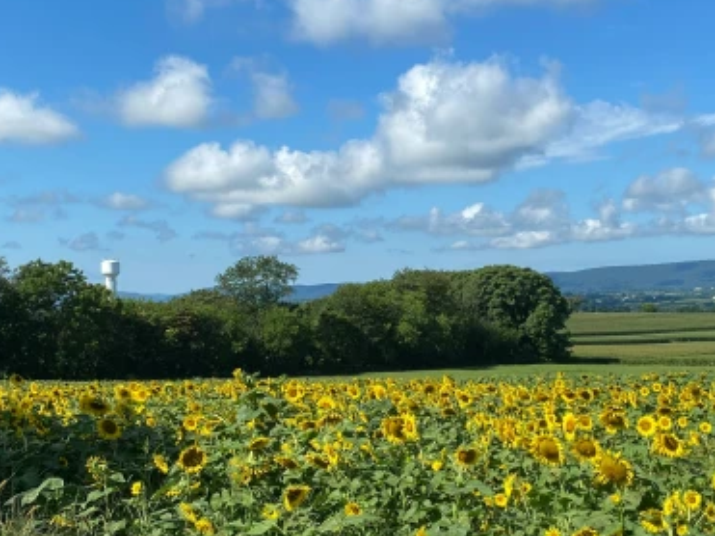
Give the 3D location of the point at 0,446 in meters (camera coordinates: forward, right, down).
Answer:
(7.37, -2.96, 1.50)

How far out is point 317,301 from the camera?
7585 centimetres

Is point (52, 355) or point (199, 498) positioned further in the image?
point (52, 355)

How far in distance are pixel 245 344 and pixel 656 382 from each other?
54.7 metres

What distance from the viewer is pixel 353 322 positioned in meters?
71.0

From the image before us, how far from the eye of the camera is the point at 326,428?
21.9 ft

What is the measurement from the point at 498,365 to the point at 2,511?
7231cm

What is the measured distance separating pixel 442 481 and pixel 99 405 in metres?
3.24

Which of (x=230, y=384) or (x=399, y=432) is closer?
(x=399, y=432)

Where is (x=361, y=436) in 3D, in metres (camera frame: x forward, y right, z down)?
(6.59, 0.03, 1.30)

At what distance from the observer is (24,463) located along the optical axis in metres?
7.29

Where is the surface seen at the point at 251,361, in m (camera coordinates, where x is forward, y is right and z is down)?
(63.63, -7.68, 6.92)

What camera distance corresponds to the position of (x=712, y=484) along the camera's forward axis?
4555mm

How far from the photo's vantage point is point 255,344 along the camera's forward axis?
65329 mm

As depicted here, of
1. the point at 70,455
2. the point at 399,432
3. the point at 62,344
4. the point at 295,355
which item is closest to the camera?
the point at 399,432

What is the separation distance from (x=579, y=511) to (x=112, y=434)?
13.1 feet

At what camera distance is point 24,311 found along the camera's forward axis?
55.8 m

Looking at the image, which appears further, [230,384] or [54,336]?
[54,336]

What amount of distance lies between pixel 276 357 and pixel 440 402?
57570 millimetres

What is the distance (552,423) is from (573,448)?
1.98m

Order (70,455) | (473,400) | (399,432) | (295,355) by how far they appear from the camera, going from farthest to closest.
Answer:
(295,355) → (473,400) → (70,455) → (399,432)

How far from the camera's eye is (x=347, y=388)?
9.66m

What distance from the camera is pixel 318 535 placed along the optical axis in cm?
539
